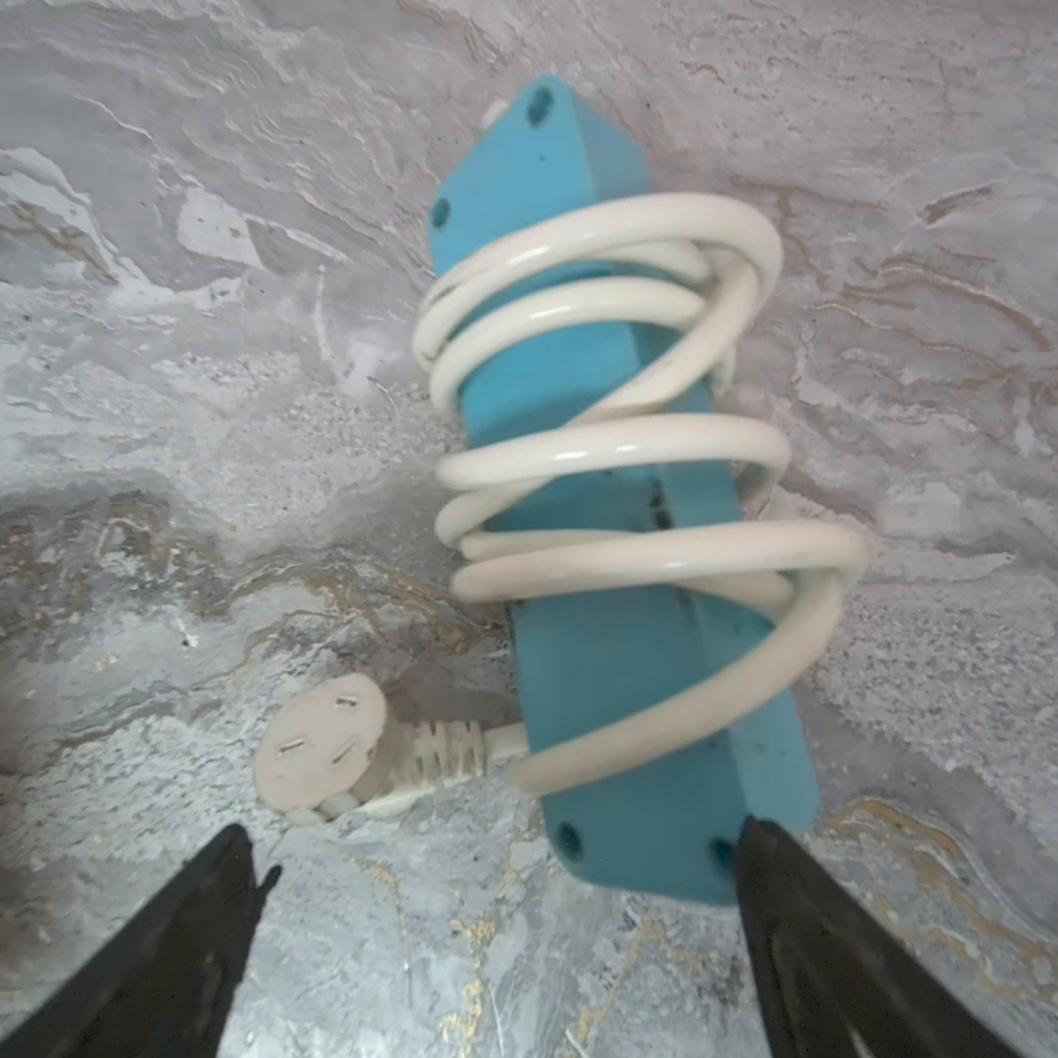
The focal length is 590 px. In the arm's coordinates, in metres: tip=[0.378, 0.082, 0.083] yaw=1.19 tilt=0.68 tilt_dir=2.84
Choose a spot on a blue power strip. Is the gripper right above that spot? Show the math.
Blue power strip: pixel (541, 145)
Going straight down, the gripper lands at: (523, 776)
Offset right in the picture: about 0.005 m
Offset up in the picture: about 0.129 m
Picture right, in the arm's axes = (cos(yaw), sin(yaw)) = (cos(1.19), sin(1.19)) = (0.372, 0.928)
Picture up, in the arm's axes = (-sin(yaw), cos(yaw)) = (-0.928, 0.372)
Move = offset right * picture right + offset up * picture up = 0.005 * (0.372, 0.928) + 0.129 * (-0.928, 0.372) = (-0.118, 0.053) m
Goal = tip + move = (0.378, 0.082) + (-0.118, 0.053) = (0.260, 0.135) m
Distance to move = sqrt((-0.118)^2 + 0.053^2) = 0.129 m
Lined up (within 0.02 m)? 0.129 >= 0.02, so no
